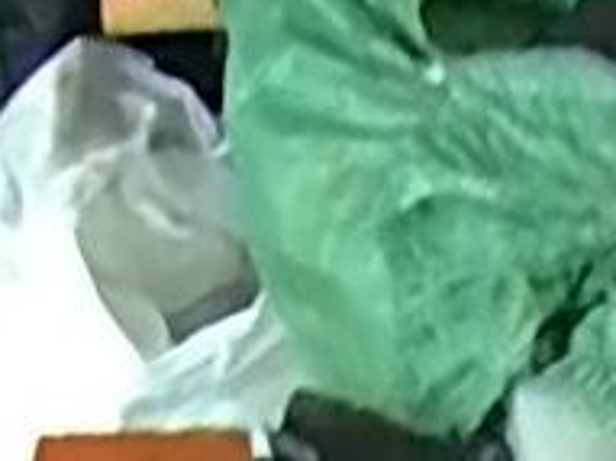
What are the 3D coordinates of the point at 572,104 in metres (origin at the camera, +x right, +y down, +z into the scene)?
(0.142, -0.067, 1.065)

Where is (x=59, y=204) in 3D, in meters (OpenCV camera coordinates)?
(-0.228, -0.024, 1.814)

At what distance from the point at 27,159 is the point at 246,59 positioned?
93.0 cm

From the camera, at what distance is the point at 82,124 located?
81.47 inches

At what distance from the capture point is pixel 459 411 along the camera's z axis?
1.037 meters

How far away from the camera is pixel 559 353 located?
1.016m

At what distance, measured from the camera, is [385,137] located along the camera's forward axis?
108.6 centimetres

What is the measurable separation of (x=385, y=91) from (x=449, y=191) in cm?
9.0

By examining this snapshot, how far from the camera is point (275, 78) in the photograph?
1.196 meters

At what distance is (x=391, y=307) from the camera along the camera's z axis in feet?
3.553

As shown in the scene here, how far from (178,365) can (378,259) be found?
24.24 inches

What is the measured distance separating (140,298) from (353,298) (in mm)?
769

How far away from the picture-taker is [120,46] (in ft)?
6.320

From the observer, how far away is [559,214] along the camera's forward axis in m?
1.011

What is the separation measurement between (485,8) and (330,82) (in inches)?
4.05

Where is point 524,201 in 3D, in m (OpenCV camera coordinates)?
(0.112, -0.015, 1.031)

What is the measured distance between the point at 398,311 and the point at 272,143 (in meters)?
0.154

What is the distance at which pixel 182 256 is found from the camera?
1828mm
